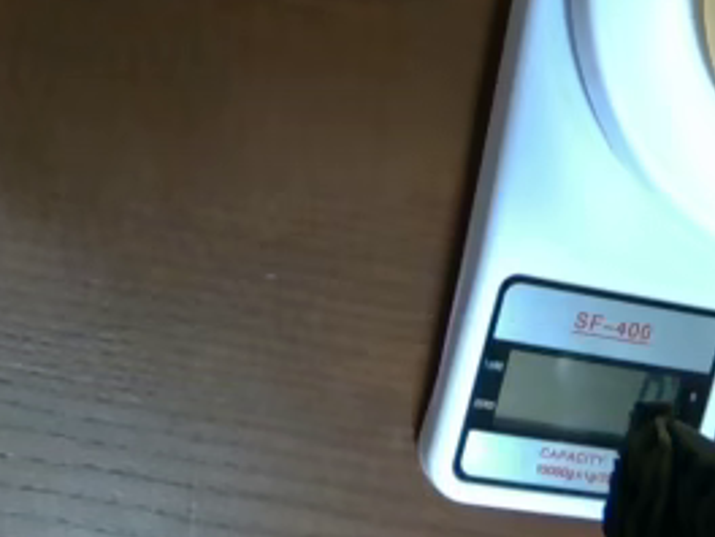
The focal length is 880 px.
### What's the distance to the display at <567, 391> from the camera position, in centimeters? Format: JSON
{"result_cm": 22.8}

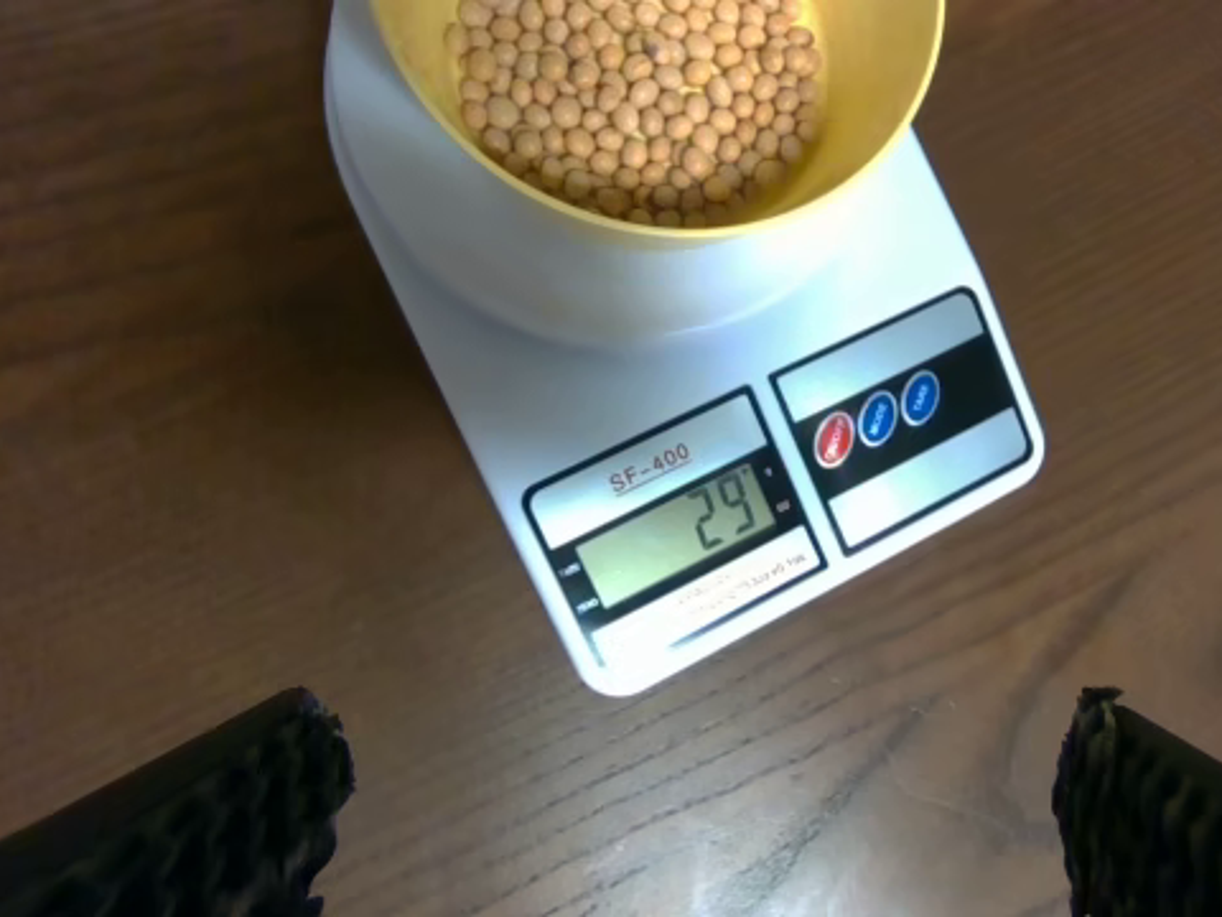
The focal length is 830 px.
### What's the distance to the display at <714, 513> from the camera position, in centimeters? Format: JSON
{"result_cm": 22.5}

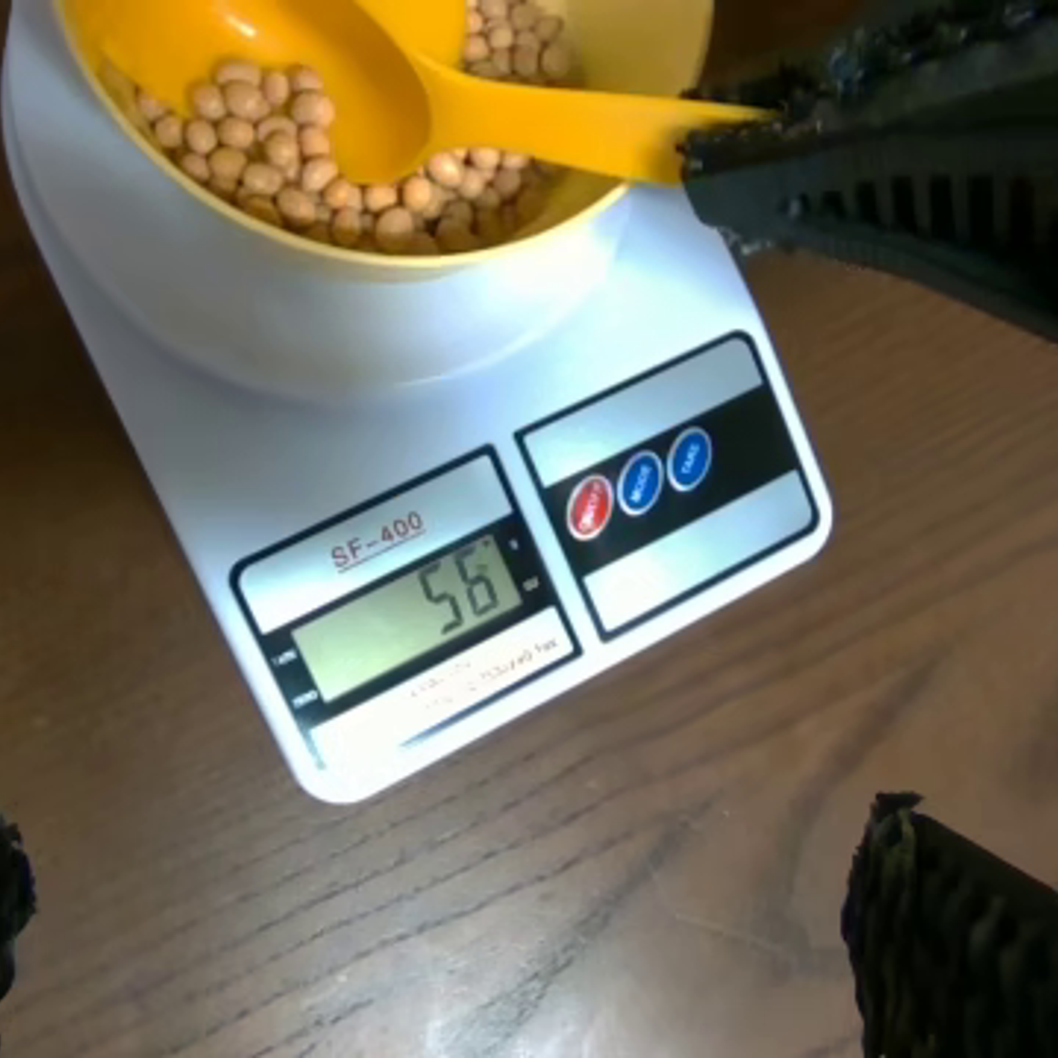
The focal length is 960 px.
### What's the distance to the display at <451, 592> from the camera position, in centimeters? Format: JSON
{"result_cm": 22.6}

